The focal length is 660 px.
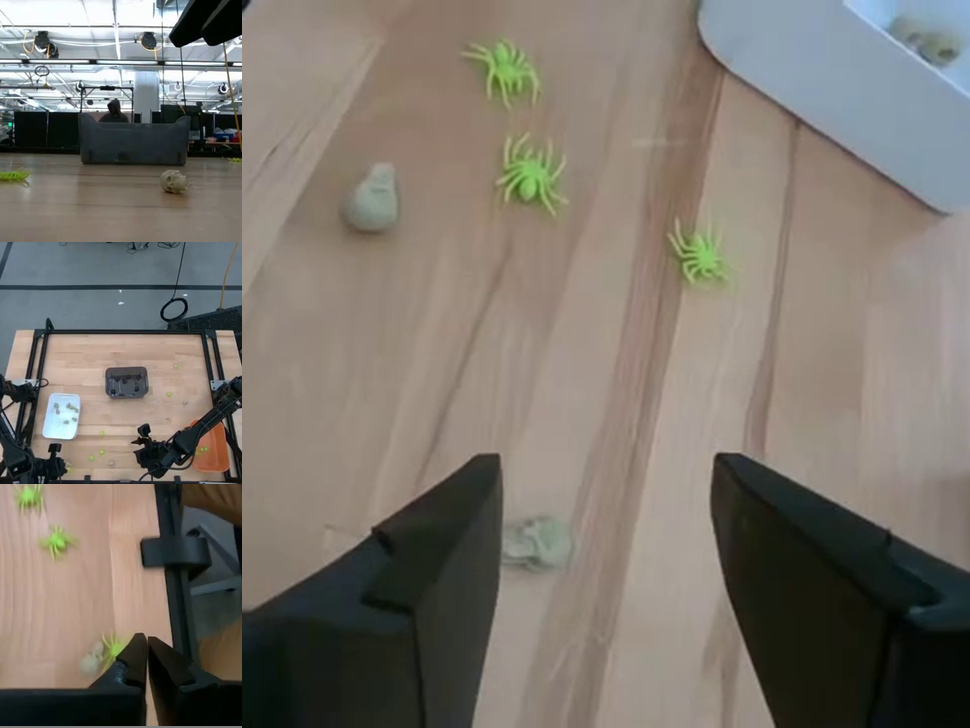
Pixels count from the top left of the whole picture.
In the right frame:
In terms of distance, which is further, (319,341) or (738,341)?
(738,341)

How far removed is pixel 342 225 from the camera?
20.7 centimetres

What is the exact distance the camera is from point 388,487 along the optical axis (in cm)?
18.7

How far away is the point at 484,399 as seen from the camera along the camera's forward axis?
21.0 cm

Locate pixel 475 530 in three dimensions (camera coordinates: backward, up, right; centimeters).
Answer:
(-8.1, -2.1, -1.6)

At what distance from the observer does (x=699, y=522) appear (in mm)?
233

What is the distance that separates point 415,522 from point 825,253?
27.4cm

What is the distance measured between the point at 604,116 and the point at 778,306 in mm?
108

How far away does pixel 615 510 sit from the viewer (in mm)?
220

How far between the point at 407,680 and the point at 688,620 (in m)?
0.177

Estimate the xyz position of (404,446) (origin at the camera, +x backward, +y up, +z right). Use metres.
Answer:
(-0.193, -0.025, -0.061)

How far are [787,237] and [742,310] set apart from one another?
5.1 cm

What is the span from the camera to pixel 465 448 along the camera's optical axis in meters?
0.202

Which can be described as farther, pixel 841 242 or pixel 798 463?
pixel 841 242

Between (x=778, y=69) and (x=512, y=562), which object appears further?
(x=778, y=69)

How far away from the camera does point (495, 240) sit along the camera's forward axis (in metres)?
0.232

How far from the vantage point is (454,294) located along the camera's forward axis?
0.714 feet
